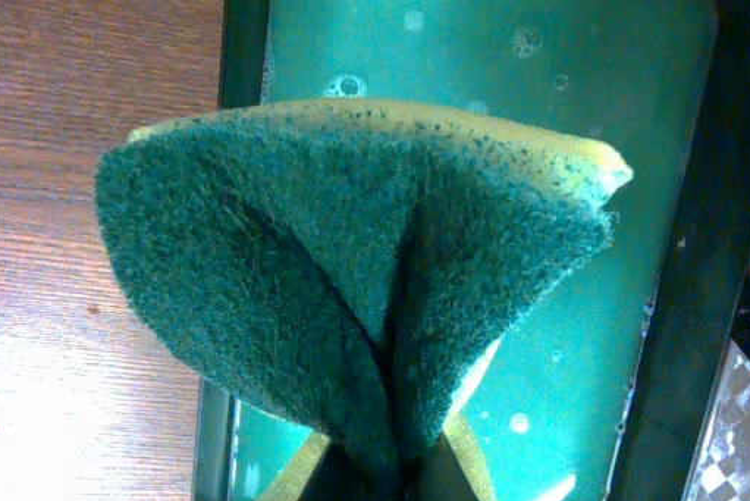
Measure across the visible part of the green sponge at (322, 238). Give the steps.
Real size ~ 5.3 cm
Endpoints: (204, 374), (438, 107)
Size in the image = sqrt((438 - 204)**2 + (374 - 107)**2) = 355 px
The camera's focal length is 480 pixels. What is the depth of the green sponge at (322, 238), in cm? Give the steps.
Distance = focal length * real size / size in the image = 480 * 5.3 / 355 = 7.2 cm
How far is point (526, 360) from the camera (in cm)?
20.9
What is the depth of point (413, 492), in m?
0.063
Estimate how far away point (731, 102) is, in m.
0.180
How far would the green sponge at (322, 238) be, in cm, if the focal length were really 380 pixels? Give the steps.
Distance = focal length * real size / size in the image = 380 * 5.3 / 355 = 5.7 cm
